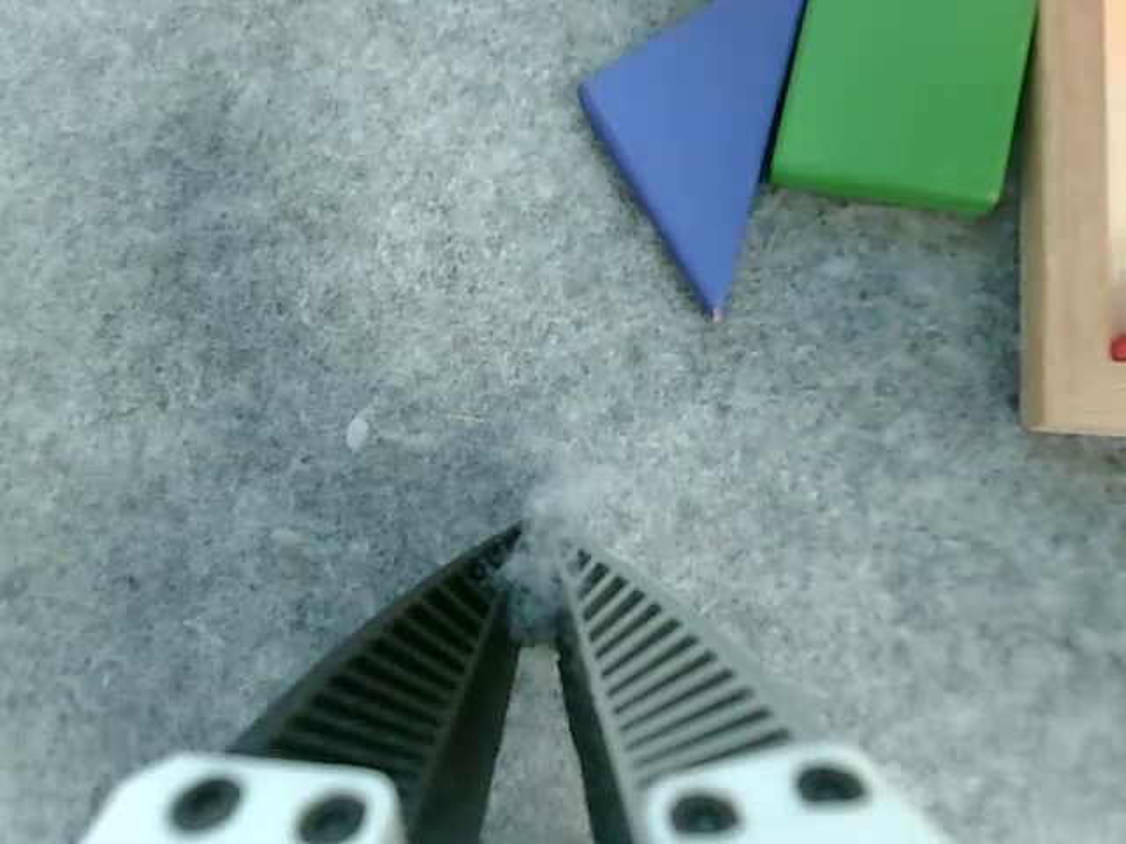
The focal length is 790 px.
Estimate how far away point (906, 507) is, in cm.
12.7
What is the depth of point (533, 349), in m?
0.143
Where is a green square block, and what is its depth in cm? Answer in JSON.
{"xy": [906, 97], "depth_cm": 12.8}
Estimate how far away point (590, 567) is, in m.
0.116
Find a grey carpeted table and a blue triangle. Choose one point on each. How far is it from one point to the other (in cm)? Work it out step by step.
Grey carpeted table: at (266, 264), depth ≈ 15.5 cm
Blue triangle: at (704, 132), depth ≈ 13.4 cm
Difference across the image ≈ 8.3 cm
Depth difference = 15.5 − 13.4 = 2.1 cm
Straight-line distance = √(difference across the image² + depth difference²) = √(8.3² + 2.1²) = 8.6 cm
